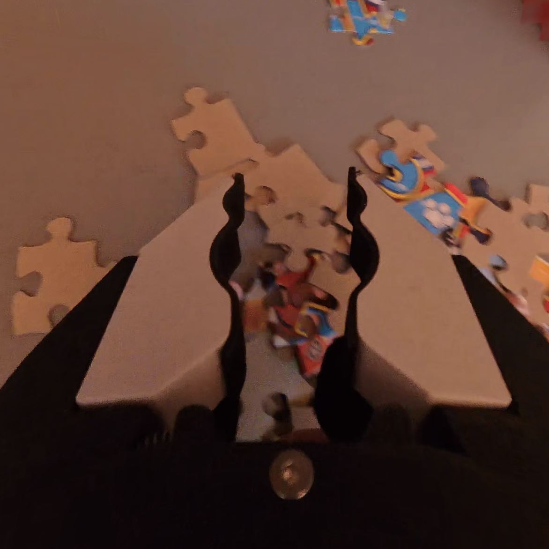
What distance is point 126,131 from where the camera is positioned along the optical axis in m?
0.192

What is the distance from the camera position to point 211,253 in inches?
3.72

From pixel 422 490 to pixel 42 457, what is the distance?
2.08 inches

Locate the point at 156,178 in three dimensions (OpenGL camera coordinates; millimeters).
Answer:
(-59, 51, -189)

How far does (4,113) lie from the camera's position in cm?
19.1

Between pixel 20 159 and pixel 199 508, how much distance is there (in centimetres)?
19.9

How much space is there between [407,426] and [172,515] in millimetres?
35

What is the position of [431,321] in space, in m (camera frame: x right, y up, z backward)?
(0.032, -0.009, -0.077)

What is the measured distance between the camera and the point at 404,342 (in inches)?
2.89

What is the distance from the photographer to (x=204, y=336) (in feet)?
0.250

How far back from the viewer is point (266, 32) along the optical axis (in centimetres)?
20.5

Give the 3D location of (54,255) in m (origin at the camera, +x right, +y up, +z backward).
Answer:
(-0.101, 0.011, -0.181)

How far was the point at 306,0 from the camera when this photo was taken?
8.25 inches

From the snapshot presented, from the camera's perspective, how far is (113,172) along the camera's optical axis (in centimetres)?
18.9

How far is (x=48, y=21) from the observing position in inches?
7.88
